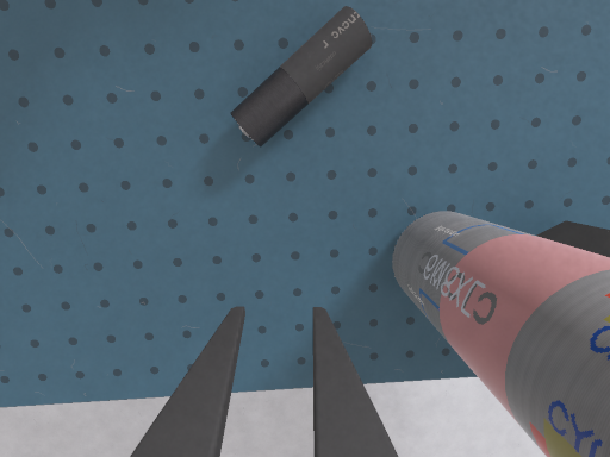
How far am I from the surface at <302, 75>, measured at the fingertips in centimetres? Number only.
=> 10.1
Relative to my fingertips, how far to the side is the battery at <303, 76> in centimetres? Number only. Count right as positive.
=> 0.7
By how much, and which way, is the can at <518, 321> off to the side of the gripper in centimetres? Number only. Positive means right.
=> 6.2
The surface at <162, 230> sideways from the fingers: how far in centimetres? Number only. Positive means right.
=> -6.9
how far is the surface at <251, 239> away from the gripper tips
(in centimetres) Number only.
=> 7.6
